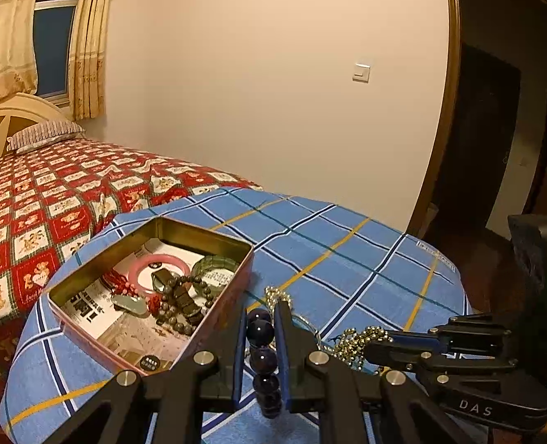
The image puts point 279,37 at a depth of 1.206m.
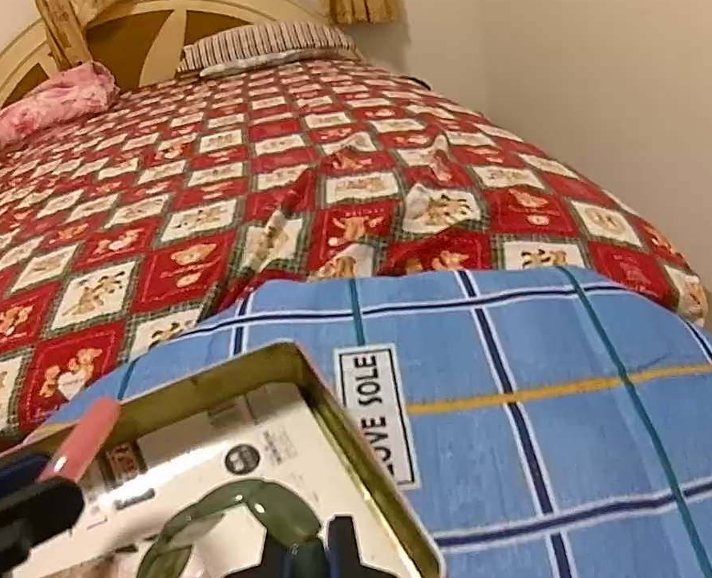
The image puts point 625,317 at a depth of 0.293m.
